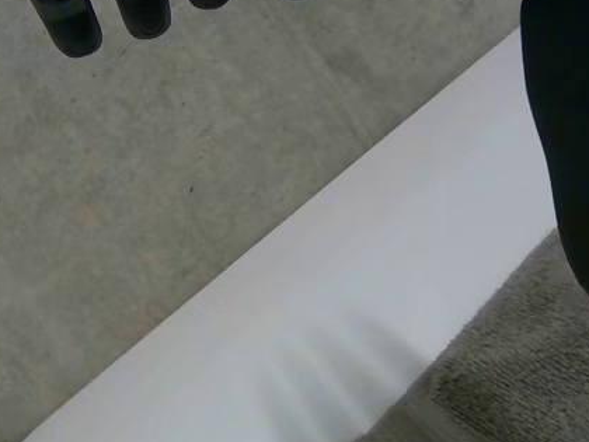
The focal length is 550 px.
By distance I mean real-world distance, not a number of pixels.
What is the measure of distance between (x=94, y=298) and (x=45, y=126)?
0.195 metres

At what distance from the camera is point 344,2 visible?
2.143 ft

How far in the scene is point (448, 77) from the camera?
0.710 metres

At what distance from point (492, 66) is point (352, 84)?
0.173m

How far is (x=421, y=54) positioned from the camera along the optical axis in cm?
69.4

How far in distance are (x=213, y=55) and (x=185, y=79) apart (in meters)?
0.042

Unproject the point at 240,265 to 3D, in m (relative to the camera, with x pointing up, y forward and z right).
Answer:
(-0.052, 0.642, -0.062)

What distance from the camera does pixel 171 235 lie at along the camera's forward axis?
64.5 cm

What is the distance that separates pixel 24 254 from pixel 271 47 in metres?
0.357

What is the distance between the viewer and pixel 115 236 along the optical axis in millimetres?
627

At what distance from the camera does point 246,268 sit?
624mm

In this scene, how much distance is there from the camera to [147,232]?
637 millimetres

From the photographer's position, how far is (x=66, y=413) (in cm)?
61.5

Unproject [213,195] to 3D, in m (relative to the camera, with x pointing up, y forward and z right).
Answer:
(0.030, 0.651, -0.094)

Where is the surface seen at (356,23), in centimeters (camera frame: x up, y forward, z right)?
(24.1, 66.2, 7.6)

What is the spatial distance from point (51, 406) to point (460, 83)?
2.043 ft

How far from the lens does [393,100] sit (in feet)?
2.282

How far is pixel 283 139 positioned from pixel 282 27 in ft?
0.428
